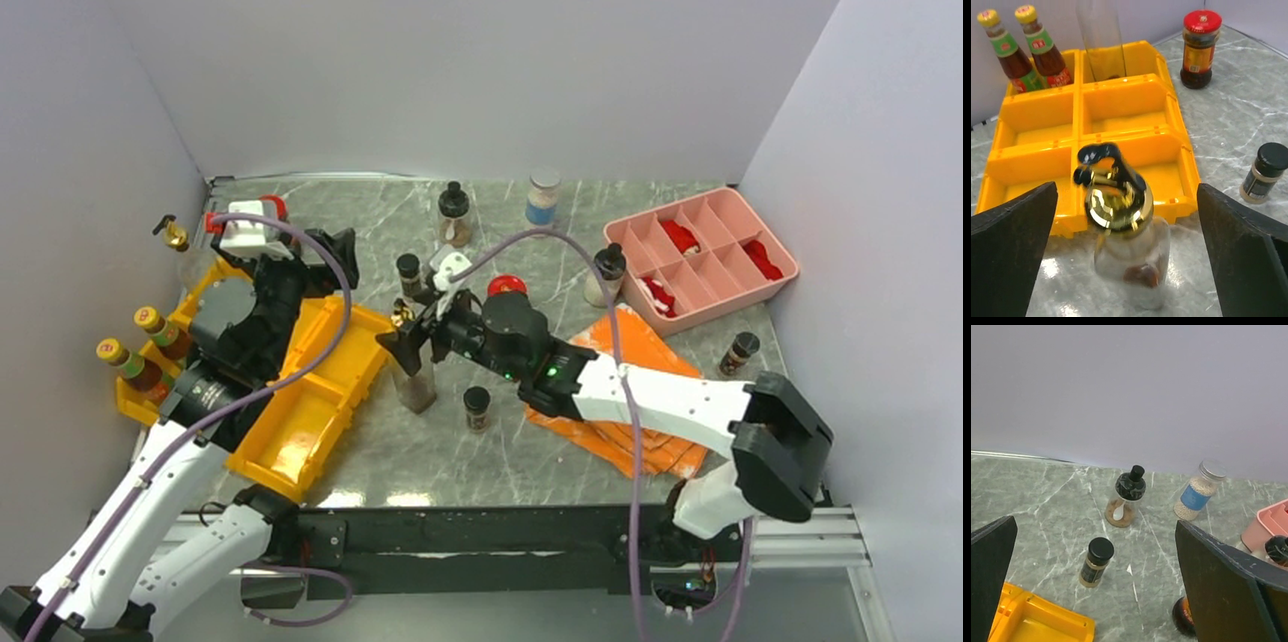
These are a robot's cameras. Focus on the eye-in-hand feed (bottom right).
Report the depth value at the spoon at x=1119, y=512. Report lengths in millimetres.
about 586 millimetres
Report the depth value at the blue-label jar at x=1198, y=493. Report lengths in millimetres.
about 610 millimetres
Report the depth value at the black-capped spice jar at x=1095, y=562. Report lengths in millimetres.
about 443 millimetres
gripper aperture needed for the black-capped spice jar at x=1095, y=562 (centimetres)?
about 3.6 centimetres
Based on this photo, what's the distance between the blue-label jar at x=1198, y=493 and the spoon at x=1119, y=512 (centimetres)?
about 17.9 centimetres
